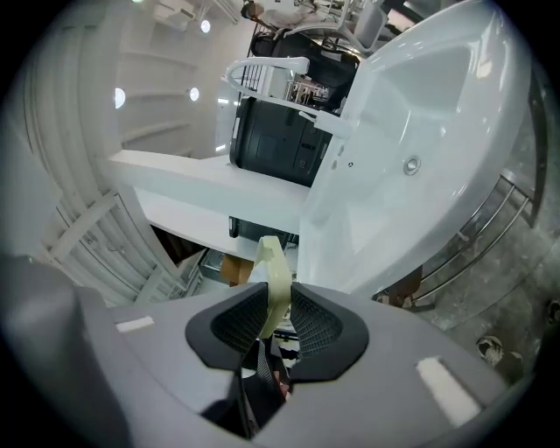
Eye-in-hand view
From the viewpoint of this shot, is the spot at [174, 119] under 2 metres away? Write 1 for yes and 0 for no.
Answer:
0
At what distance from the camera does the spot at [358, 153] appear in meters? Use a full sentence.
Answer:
Looking through the camera, the spot at [358, 153] is about 0.34 metres away.
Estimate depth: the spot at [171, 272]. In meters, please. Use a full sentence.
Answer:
The spot at [171, 272] has a depth from the camera of 2.12 metres.
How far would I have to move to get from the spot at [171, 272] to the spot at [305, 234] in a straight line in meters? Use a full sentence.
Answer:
The actual distance between the spot at [171, 272] and the spot at [305, 234] is close to 2.98 metres.
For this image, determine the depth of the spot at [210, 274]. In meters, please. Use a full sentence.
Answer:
In camera coordinates, the spot at [210, 274] has a depth of 2.09 metres.
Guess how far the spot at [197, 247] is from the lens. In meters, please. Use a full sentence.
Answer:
From the viewpoint of this photo, the spot at [197, 247] is 2.52 metres away.
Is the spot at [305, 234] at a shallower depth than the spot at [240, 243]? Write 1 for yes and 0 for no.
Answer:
1
